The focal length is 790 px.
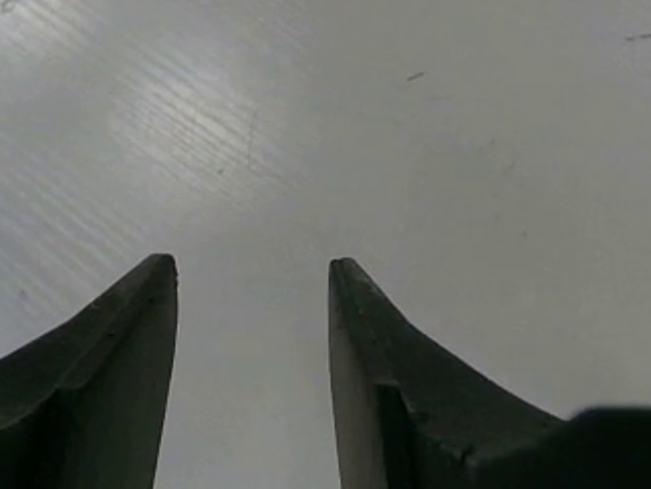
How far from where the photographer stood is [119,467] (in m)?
0.104

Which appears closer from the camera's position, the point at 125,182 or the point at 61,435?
the point at 61,435

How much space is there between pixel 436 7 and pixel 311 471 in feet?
0.556

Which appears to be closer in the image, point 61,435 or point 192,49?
point 61,435

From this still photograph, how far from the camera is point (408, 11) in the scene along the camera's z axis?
0.925 ft

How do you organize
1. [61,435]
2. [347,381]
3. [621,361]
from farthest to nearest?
[621,361], [347,381], [61,435]

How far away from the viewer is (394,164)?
281 mm

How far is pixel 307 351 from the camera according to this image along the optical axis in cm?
28.0

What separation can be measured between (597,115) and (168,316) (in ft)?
0.635

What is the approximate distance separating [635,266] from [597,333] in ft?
0.087

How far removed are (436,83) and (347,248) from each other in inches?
2.63

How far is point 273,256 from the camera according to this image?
281mm

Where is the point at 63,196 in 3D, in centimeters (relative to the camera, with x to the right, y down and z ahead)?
(-9.5, -1.7, 28.2)

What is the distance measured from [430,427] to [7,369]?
0.162ft

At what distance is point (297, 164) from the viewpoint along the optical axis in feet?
0.922

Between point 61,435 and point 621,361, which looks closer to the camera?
point 61,435

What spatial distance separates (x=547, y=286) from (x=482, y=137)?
5.6 centimetres

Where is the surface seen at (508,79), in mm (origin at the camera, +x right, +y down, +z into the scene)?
(65, -59, 281)

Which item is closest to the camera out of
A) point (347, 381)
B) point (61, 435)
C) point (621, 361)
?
point (61, 435)

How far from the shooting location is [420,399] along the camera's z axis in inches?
3.31

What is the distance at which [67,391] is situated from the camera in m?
0.084

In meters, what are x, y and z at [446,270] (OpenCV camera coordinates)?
(0.042, 0.009, 0.280)

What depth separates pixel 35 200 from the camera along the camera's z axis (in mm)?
282
